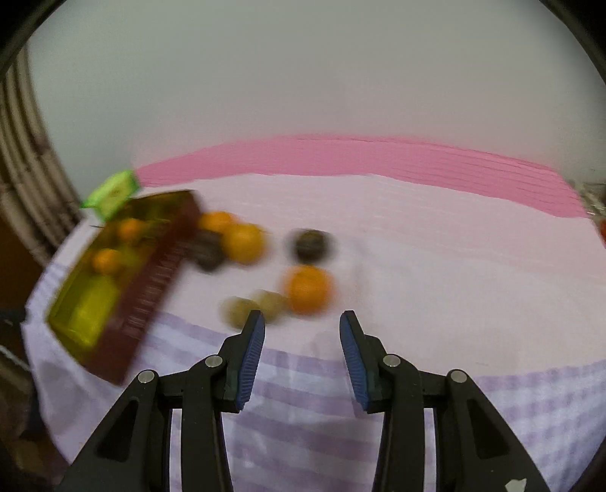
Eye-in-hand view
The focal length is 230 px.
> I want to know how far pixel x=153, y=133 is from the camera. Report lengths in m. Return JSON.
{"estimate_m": 0.47}
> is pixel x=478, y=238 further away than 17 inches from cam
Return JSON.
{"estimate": false}
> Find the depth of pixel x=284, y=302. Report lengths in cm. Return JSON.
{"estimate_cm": 19}
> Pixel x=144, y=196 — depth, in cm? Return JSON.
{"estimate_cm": 29}
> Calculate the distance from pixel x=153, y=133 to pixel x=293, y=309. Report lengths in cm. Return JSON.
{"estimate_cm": 62}
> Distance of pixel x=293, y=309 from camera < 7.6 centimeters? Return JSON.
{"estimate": false}
